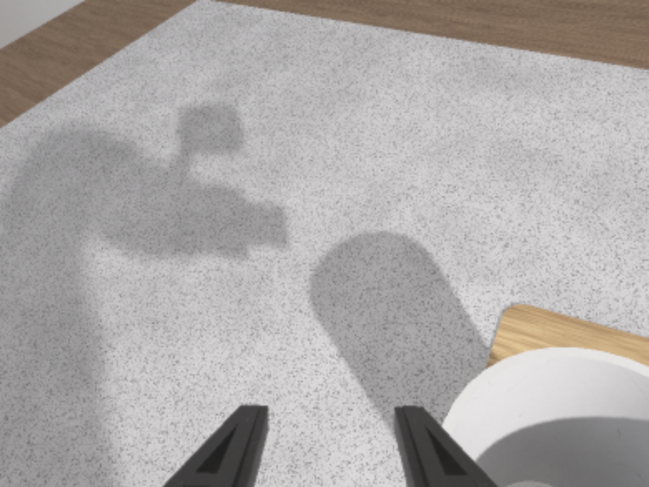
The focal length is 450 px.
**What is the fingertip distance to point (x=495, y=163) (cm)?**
28.4cm

